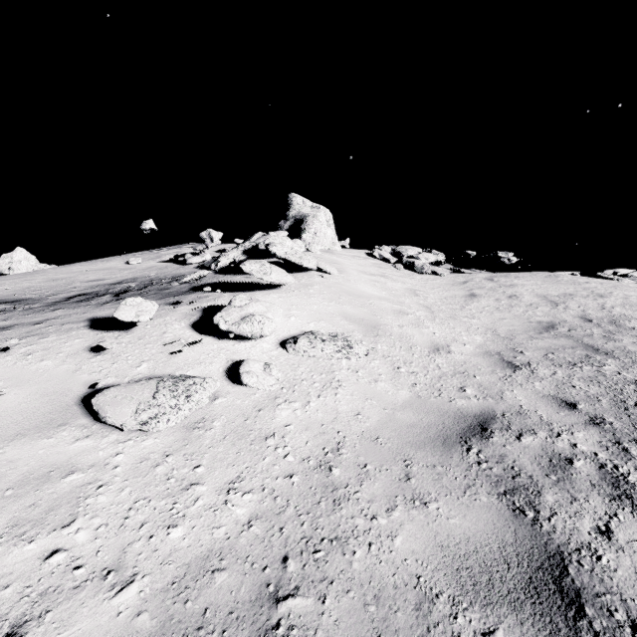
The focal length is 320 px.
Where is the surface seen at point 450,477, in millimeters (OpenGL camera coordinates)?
(1064, -1281, -2570)

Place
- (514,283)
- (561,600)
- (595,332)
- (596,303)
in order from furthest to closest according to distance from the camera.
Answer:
(514,283) > (596,303) > (595,332) > (561,600)

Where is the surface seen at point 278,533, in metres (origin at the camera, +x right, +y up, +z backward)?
(-0.27, -1.42, -2.10)

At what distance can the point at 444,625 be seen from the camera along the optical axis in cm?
154

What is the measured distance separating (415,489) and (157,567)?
1794 millimetres

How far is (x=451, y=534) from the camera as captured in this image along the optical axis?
2.04 m

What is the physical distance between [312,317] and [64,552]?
13.5ft

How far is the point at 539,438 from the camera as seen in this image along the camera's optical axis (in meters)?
3.09

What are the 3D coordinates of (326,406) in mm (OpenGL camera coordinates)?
(93, -968, -3500)

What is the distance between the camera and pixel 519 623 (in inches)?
60.7

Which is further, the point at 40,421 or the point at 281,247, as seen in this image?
the point at 281,247

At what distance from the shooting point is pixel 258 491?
2459mm

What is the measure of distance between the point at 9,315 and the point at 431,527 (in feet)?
25.5

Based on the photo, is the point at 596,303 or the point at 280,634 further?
the point at 596,303

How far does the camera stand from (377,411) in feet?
11.8

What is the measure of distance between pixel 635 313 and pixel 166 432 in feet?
37.9

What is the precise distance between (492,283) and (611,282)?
5747 millimetres

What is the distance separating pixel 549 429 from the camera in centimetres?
324

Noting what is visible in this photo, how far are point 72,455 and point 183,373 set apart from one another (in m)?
1.33

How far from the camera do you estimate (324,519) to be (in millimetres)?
2195

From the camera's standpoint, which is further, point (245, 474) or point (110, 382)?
point (110, 382)

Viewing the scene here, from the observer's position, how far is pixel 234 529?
84.6 inches

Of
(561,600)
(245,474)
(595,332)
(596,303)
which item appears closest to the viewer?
(561,600)
